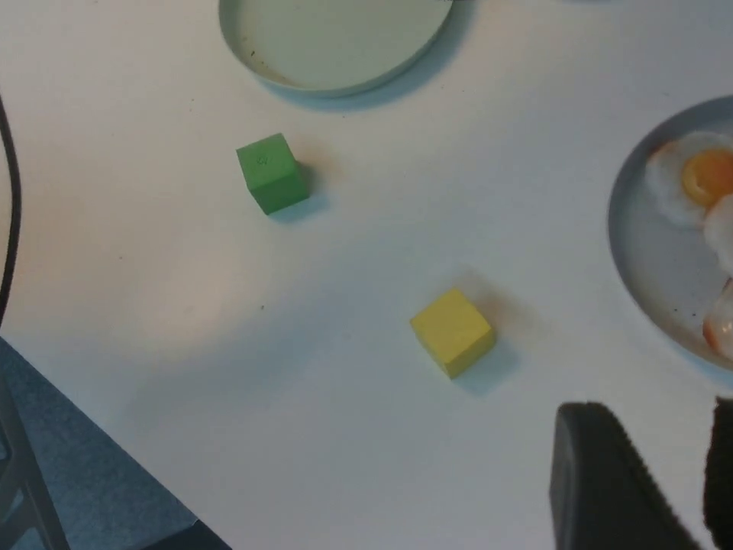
I want to know how far the spot at pixel (466, 458) is from the camera. Round it.
=> 0.40 meters
Are the camera and the spot at pixel (222, 289) less than 0.3 meters apart?
=> No
Please report the distance between the lens and the spot at pixel (683, 468). Round it.
=> 0.37 meters
What depth would a depth sensor at the camera report for the spot at pixel (382, 442)? Round it.
=> 0.41 meters
Tell me: the spot at pixel (274, 355) or the spot at pixel (23, 203), which is nearer the camera?
=> The spot at pixel (274, 355)
Tell me the distance between the camera and the spot at pixel (70, 284). Round it.
=> 0.50 meters
